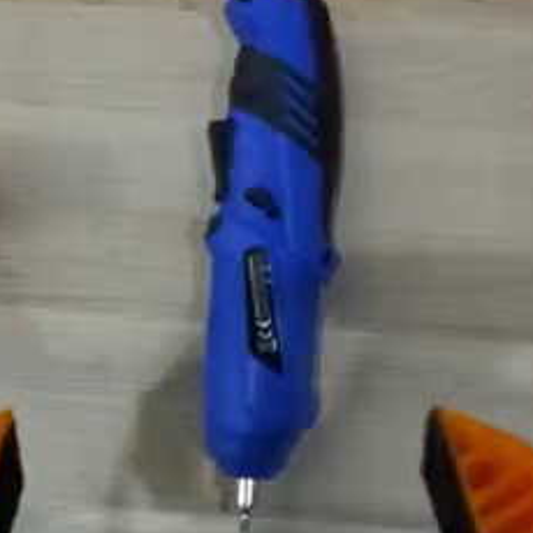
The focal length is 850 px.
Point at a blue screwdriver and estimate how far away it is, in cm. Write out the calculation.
Position in the image: (276, 135)
Endpoints: (209, 256), (338, 259)
Apparent size = √((338 − 209)² + (259 − 256)²) = 129 px
Real size ≈ 5.5 cm
Depth = focal length × real size ÷ apparent size = 850 × 5.5 ÷ 129 = 36.2 cm
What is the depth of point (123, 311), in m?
0.387
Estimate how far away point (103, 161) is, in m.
0.383
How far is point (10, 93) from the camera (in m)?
0.384
